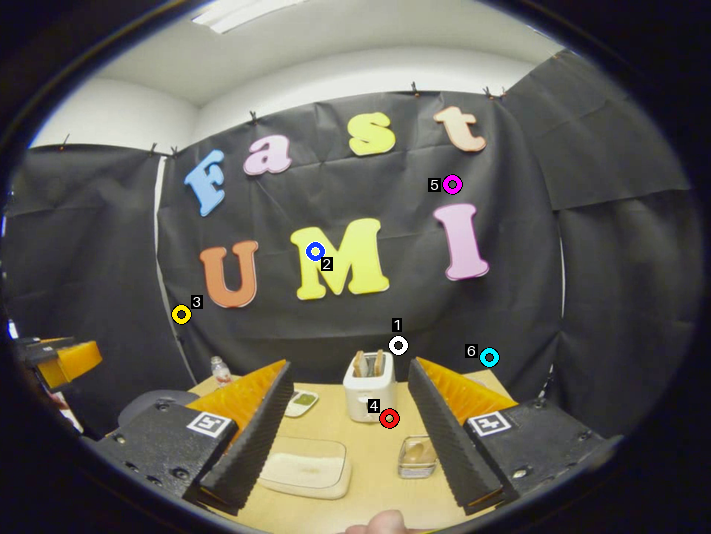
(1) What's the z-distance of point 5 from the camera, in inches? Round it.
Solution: Around 33 inches.
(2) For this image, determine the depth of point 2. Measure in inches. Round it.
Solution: Around 36 inches.
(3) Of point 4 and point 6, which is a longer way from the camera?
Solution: Point 6.
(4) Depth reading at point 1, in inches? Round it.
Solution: Around 33 inches.
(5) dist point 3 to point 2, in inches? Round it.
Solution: Around 31 inches.
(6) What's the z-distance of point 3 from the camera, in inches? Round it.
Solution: Around 37 inches.
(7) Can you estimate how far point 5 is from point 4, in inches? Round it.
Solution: Around 37 inches.
